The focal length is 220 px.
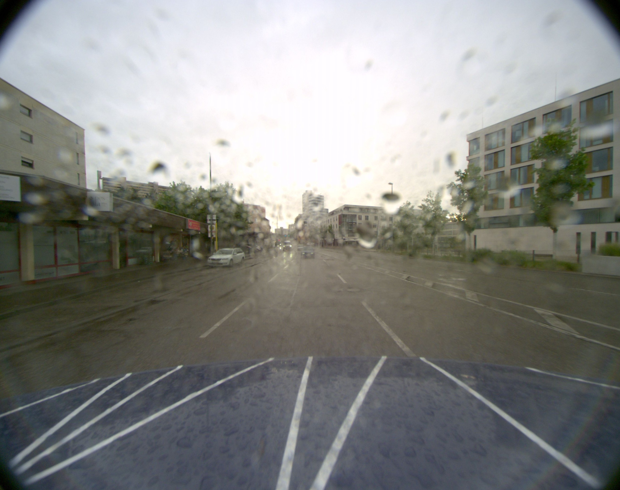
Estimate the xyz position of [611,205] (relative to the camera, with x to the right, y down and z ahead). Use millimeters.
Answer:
(35366, -4911, 25644)

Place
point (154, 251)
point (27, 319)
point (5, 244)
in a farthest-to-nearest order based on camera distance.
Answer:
point (154, 251)
point (5, 244)
point (27, 319)

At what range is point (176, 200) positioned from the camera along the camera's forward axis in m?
30.9

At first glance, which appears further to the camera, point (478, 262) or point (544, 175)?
point (478, 262)

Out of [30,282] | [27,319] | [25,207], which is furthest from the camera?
[30,282]

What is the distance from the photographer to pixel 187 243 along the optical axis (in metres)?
26.1

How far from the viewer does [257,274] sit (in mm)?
13393

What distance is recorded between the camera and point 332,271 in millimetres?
13736

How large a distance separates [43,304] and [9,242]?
4.78m

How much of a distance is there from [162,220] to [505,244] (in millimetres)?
44919

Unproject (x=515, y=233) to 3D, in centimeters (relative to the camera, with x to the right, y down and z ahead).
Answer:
(3089, -205, 3294)

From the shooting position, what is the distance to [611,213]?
2619cm

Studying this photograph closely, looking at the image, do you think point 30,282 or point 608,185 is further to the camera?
point 608,185

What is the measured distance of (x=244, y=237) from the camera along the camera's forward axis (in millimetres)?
50514

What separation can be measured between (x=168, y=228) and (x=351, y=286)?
53.9 ft

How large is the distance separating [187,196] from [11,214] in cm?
2482

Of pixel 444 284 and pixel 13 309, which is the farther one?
pixel 444 284

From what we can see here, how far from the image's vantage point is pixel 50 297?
6995mm

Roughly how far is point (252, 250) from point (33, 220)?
101 feet

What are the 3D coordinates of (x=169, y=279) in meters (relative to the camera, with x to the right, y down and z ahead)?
(-7.42, 1.69, 11.38)

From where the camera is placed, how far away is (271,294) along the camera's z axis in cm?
780

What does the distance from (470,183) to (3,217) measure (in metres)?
25.6

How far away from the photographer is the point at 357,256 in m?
27.5
